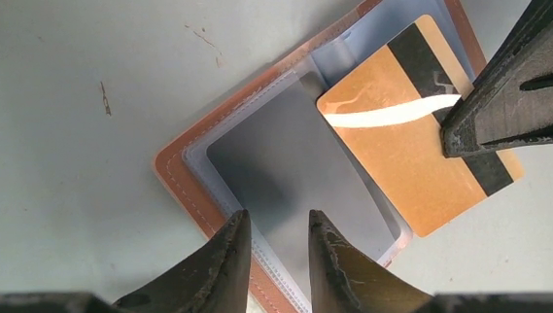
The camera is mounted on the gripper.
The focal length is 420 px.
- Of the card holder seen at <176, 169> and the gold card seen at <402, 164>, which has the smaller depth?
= card holder
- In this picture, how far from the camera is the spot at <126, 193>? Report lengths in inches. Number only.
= 5.5
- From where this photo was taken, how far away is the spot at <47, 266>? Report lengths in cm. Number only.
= 13.1
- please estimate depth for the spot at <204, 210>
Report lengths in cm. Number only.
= 15.1
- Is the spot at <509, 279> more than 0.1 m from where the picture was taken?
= Yep
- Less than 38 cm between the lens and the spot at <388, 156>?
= Yep
